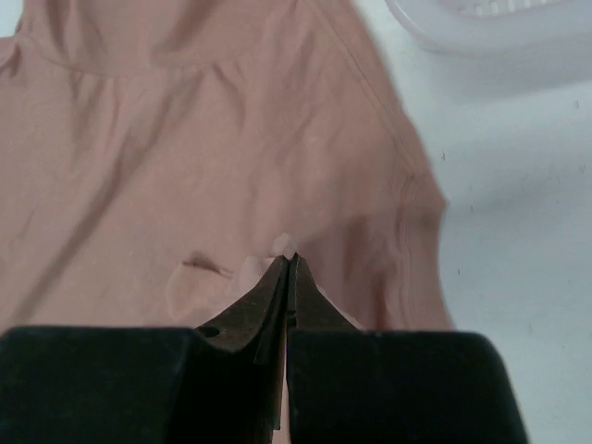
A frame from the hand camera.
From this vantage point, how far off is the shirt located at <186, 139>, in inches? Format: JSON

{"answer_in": 9.5}

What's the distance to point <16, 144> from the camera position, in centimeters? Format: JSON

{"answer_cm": 25.5}

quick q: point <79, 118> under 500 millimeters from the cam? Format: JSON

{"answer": true}

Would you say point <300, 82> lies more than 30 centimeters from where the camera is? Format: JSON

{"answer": false}

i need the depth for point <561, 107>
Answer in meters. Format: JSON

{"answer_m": 0.224}

